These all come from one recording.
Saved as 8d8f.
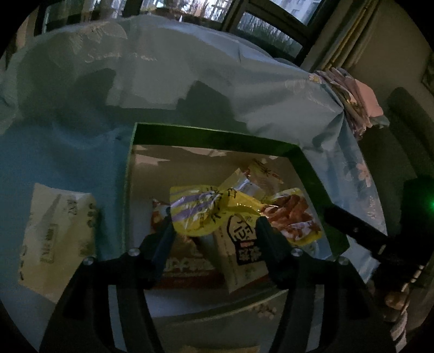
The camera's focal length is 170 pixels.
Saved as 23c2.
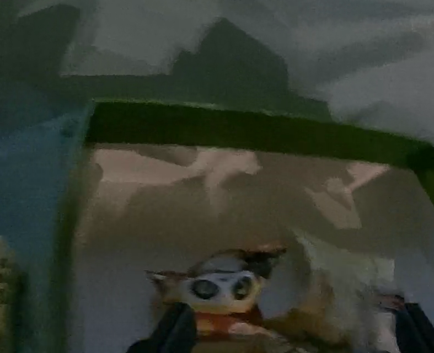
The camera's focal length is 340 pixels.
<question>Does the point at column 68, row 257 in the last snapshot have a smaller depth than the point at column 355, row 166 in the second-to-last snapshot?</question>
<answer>Yep.</answer>
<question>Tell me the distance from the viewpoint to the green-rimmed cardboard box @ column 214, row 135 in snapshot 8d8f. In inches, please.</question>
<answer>8.6 inches.</answer>
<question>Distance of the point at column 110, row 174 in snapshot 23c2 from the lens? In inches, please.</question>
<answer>8.9 inches.</answer>
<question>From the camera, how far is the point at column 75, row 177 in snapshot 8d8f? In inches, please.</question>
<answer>6.3 inches.</answer>
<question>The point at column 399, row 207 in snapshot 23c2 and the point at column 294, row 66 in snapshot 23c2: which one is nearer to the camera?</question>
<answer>The point at column 399, row 207 in snapshot 23c2.</answer>
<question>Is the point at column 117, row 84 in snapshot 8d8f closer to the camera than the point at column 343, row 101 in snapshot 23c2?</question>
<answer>Yep.</answer>
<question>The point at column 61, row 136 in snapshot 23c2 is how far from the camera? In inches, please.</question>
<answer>9.6 inches.</answer>
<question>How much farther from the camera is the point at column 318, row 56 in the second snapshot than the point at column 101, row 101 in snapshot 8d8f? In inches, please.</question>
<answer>4.9 inches.</answer>
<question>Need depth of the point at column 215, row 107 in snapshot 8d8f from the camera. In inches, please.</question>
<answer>13.3 inches.</answer>
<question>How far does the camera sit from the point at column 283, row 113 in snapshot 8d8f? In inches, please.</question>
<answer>15.7 inches.</answer>
